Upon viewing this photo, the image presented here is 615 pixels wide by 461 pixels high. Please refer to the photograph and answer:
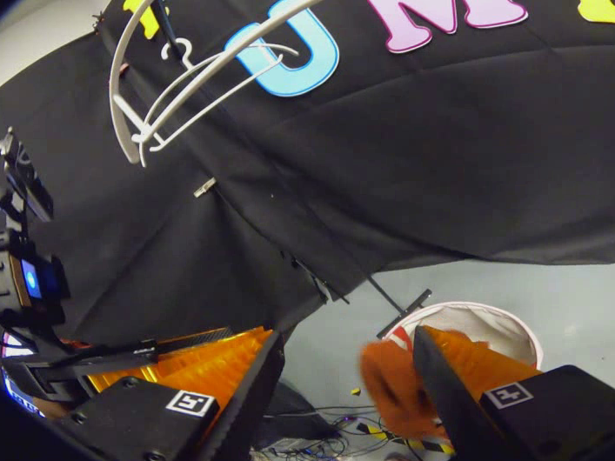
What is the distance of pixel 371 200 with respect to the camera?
91.6 centimetres

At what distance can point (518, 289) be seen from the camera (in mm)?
840

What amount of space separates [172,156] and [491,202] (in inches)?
45.27

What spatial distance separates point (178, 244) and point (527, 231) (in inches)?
50.20

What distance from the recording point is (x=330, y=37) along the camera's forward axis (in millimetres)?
504

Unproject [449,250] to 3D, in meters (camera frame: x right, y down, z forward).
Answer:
(0.574, 0.100, 1.032)

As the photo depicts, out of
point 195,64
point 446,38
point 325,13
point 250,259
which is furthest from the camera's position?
point 250,259

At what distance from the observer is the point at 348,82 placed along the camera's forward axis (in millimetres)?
592

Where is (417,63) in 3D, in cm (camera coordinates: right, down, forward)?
(23.6, -42.0, 47.8)

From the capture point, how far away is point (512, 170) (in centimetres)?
58.9

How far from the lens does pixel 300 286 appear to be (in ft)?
4.488

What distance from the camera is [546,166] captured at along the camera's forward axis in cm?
52.0

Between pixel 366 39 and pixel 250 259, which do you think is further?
pixel 250 259

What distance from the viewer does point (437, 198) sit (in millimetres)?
795

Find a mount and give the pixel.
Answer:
[13,271]

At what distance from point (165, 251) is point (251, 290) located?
0.441m

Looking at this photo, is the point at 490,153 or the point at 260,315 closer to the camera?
the point at 490,153

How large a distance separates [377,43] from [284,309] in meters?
1.298
